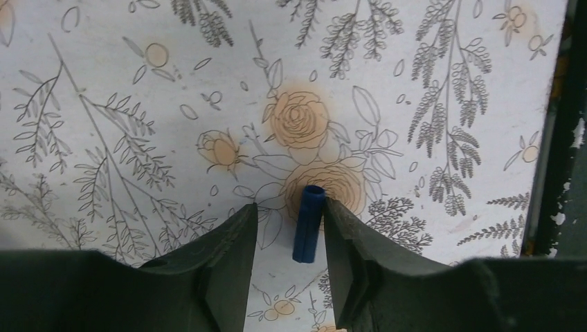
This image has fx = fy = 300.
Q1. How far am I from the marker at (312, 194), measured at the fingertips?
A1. The marker at (312, 194) is 1.5 cm away.

